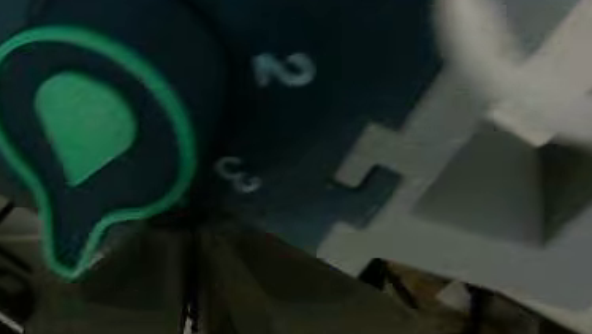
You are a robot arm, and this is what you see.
(1) What's the range from the camera to the knob at (91, 135)? Answer in a sentence.
Solution: From where the picture was taken, the knob at (91, 135) is about 4.4in away.
(2) I wonder if point (385, 116) is further away from the camera than point (345, 268). Yes or no?
Solution: No
(3) How far does the camera sit from point (257, 159)? Answer in a sentence.
Solution: Point (257, 159) appears at a camera distance of 5.4in.
(4) Please give distance of point (345, 244) from the knob at (91, 135). Answer in a sentence.
Solution: The distance separating point (345, 244) and the knob at (91, 135) is roughly 2.3in.
